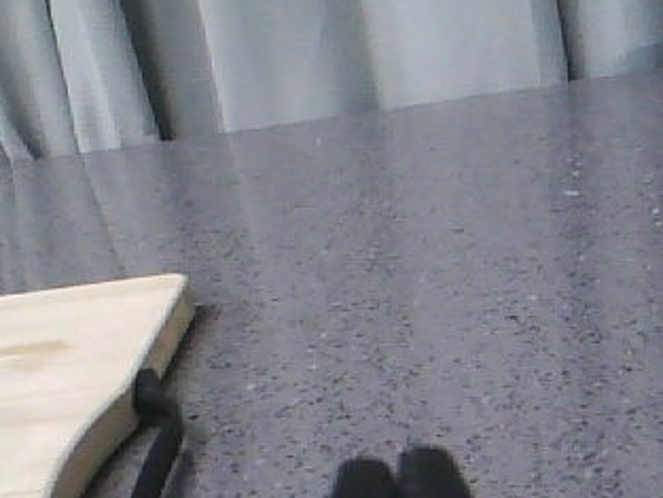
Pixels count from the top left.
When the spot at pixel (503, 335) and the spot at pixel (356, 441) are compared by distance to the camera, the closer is the spot at pixel (356, 441).
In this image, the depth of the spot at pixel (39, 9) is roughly 74.5 centimeters.
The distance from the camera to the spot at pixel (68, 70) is 75.2 centimeters.
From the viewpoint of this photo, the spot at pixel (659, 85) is 66.2 centimeters away.
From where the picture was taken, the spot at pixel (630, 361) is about 33.7 centimeters away.
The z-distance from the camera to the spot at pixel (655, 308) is 36.8 centimeters.
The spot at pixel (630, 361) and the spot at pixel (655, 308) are 4.0 centimeters apart.
